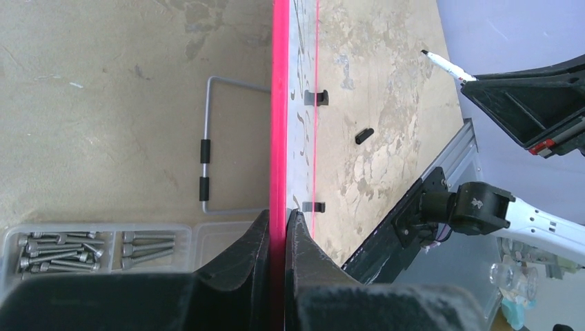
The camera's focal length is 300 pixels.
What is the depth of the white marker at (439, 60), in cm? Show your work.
Real size ≈ 5.5 cm
Edges: (423, 49), (470, 81)
Size in pixels = √((470 − 423)² + (81 − 49)²) = 57 px
Depth = focal length × real size ÷ size in pixels = 300 × 5.5 ÷ 57 = 28.9 cm
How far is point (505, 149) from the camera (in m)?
0.733
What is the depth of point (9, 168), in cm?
23.3
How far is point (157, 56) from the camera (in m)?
0.297
